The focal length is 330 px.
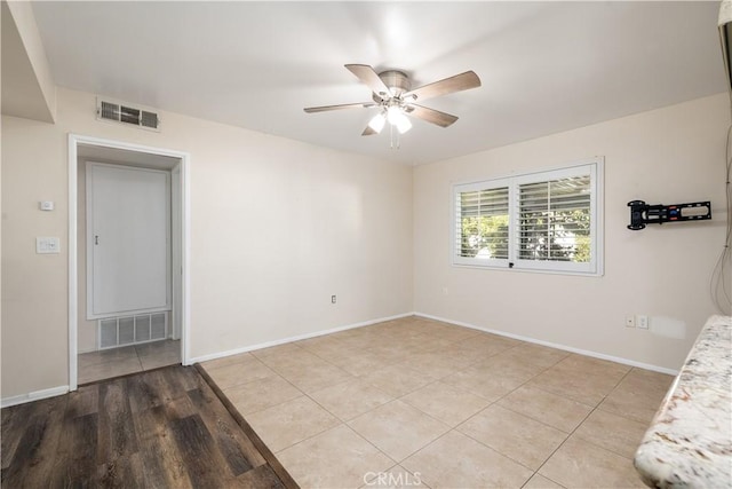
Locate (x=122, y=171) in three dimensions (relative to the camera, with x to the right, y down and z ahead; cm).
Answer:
(-290, -87, 393)

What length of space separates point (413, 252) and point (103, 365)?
424 centimetres

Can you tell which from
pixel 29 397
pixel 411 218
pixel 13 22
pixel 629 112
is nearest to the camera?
pixel 13 22

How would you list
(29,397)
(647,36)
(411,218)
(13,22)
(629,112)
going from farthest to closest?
(411,218) > (629,112) > (29,397) > (647,36) > (13,22)

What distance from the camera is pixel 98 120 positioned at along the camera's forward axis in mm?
2867

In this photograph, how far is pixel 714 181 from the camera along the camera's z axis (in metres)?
2.86

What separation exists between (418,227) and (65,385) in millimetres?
4561

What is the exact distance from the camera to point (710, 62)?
2.31m

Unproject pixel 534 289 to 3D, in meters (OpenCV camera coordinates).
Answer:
(2.06, 0.54, 4.01)

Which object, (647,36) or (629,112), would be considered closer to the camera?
(647,36)

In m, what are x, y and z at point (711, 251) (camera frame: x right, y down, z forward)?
(3.03, 0.06, 2.89)

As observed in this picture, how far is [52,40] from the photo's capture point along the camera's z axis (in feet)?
6.91

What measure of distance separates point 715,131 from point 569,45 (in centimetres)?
185

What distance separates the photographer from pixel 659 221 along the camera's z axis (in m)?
3.04

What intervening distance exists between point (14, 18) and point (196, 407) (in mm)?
2530

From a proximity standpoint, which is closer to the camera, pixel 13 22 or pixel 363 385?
pixel 13 22

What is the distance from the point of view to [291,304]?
13.4 feet

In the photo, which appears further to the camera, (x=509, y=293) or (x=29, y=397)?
(x=509, y=293)

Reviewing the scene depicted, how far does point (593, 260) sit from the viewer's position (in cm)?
353

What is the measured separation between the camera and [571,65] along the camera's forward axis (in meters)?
2.39

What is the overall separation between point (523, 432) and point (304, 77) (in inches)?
117

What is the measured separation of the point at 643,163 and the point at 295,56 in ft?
11.1

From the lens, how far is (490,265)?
4469 mm
